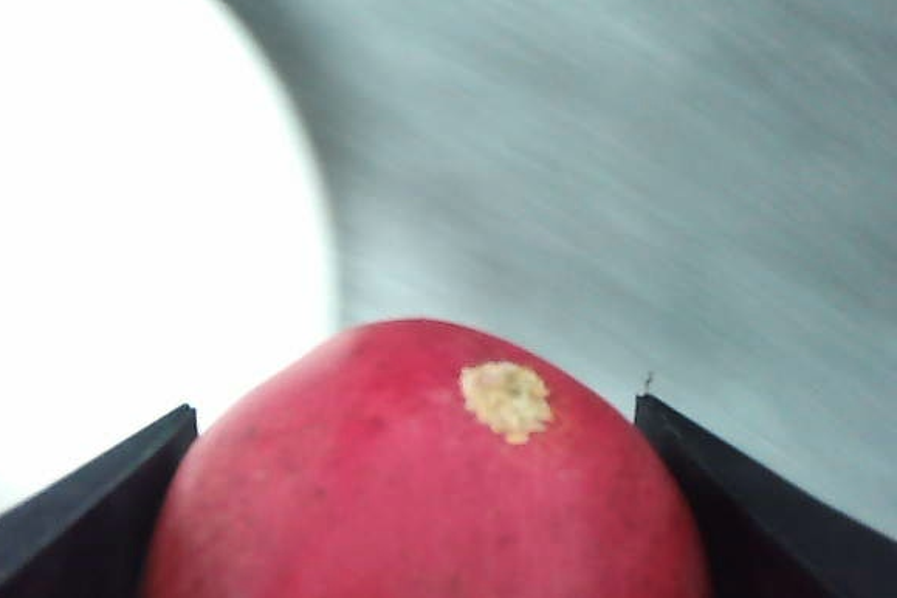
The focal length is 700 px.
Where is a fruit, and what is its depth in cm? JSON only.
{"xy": [420, 476], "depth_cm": 7.4}
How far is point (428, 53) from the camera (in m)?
0.191
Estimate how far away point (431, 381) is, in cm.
8.4
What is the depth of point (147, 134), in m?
0.213
